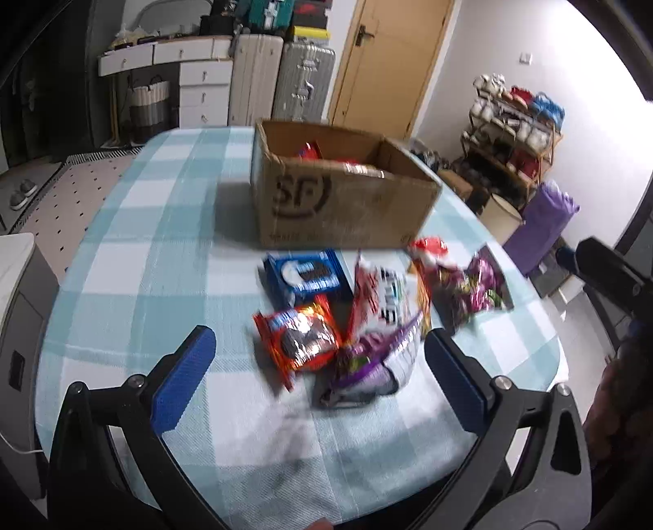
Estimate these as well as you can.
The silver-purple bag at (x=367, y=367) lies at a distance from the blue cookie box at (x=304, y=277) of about 104 mm.
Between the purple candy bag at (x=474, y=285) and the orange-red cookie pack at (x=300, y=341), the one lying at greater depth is the purple candy bag.
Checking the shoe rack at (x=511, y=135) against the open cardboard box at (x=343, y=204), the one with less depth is the open cardboard box.
